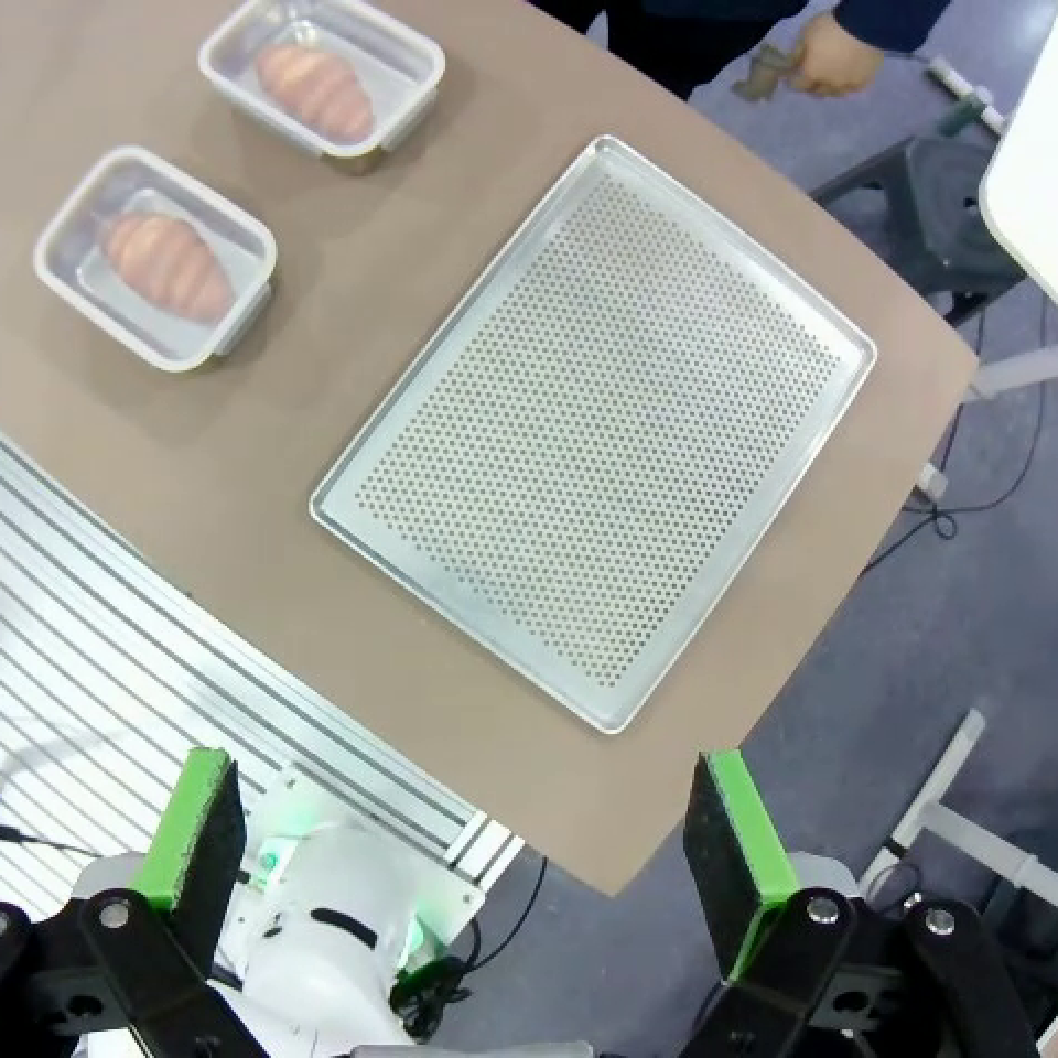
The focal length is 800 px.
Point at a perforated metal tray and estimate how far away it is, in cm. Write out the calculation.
Location: (589, 446)
Opposite edges: (451, 317), (754, 544)
Size in the image = sqrt((754 - 451)^2 + (544 - 317)^2) = 379 px
Real size: about 30.7 cm
Distance from the camera = focal length * real size / size in the image = 800 * 30.7 / 379 = 64.8 cm
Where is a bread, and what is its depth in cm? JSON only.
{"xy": [311, 82], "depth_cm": 57.1}
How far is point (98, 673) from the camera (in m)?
0.759
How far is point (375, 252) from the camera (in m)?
0.621
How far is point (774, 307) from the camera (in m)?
0.627
